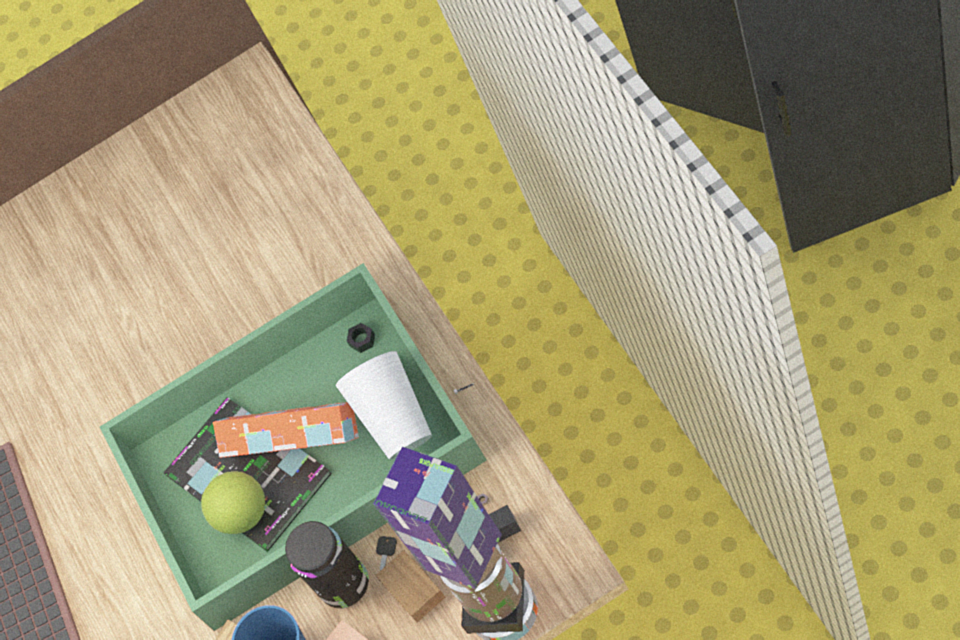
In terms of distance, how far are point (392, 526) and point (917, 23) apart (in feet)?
4.573

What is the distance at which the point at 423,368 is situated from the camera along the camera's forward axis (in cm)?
250.3

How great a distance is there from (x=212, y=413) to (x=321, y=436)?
214 millimetres

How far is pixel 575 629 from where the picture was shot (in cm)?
333.2

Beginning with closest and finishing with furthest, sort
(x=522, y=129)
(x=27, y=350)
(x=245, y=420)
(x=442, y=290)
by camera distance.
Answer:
1. (x=245, y=420)
2. (x=27, y=350)
3. (x=522, y=129)
4. (x=442, y=290)

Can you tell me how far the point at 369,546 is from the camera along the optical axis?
8.179 feet

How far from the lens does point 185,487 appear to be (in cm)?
257.8

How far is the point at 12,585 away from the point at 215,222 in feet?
1.859

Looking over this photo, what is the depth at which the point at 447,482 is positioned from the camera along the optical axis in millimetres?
2057

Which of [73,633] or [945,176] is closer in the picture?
[73,633]

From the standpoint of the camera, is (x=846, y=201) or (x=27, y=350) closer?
(x=27, y=350)

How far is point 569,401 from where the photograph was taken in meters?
3.526

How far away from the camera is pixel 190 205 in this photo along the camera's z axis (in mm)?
2799

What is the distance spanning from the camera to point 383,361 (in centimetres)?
245.6

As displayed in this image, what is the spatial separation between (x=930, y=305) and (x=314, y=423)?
1.374m

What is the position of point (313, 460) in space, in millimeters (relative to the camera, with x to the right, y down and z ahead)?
(-211, 178, 2550)

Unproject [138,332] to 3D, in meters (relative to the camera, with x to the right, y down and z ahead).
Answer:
(-0.463, 0.017, 2.723)
